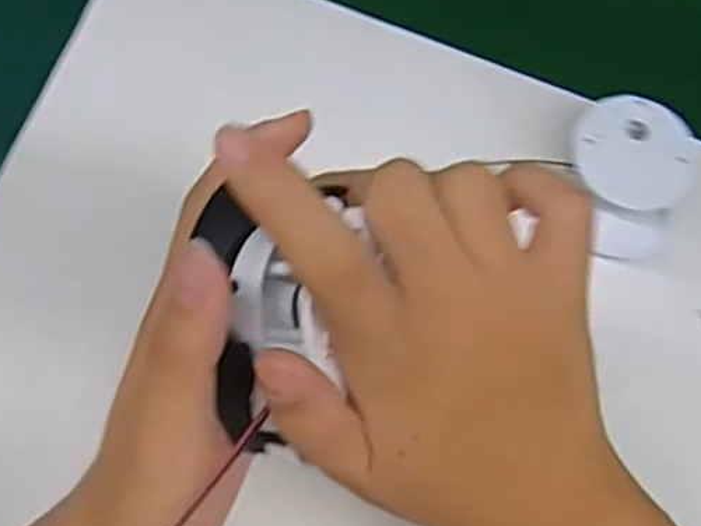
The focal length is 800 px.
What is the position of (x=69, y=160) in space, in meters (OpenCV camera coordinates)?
(-0.163, -0.059, 0.448)

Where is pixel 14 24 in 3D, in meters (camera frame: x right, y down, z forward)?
(-0.322, -0.229, 0.735)

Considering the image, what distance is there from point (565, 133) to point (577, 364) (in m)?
0.213

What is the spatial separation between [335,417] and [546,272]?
77 millimetres

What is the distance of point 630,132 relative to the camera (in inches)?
17.45

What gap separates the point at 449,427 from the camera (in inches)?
9.44

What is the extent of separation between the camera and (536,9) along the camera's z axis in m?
1.054

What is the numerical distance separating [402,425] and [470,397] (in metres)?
0.022

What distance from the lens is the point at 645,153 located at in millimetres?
442

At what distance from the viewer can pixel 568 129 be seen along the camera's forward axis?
44.1 cm

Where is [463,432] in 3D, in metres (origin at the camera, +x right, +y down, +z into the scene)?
(0.033, 0.050, 0.241)

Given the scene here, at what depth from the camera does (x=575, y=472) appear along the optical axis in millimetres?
262

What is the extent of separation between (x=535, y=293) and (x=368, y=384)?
5.8cm

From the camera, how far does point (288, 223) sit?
0.206 meters

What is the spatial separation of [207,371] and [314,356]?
0.032 m

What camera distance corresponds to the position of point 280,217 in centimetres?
20.6

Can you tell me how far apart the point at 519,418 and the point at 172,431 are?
102 mm

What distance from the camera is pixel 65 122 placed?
17.51 inches
